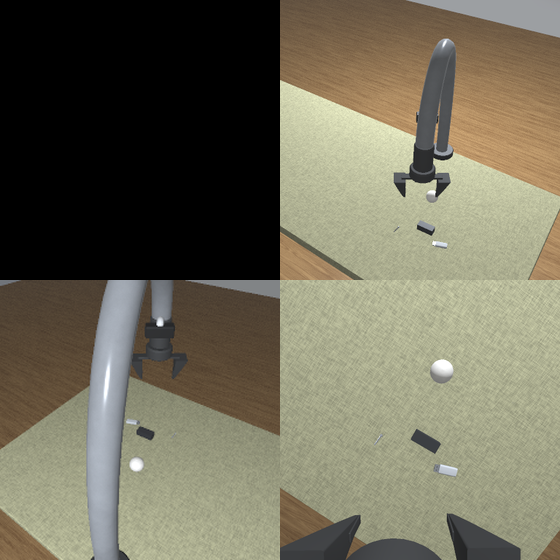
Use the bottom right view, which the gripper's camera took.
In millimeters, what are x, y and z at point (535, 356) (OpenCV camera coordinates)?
(209, -115, 344)

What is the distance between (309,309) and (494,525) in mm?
526

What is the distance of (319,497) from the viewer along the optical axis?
1.162 ft

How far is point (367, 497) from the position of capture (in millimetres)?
356

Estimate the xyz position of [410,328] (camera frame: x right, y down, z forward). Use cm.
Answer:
(-1.8, -16.4, 33.6)

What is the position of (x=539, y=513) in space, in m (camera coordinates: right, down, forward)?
(0.230, 0.180, 0.365)

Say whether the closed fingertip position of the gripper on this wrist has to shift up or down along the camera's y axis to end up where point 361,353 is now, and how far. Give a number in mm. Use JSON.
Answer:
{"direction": "up", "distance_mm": 211}

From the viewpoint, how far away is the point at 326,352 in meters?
0.34

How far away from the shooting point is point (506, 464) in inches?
14.04

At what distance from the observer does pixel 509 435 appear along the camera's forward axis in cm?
35.3

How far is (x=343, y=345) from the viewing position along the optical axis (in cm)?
33.6

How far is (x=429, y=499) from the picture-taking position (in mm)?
359

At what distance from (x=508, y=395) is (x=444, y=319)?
0.586 ft

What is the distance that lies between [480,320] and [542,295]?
116 millimetres

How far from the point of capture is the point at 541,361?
1.130 feet

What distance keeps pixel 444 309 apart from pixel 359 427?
0.860 feet

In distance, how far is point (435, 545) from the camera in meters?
0.36

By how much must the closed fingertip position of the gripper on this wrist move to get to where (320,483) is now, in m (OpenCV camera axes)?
(-0.173, 0.032, 0.181)

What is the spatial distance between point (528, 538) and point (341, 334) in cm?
52.0

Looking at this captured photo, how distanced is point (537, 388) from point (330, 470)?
0.41 metres
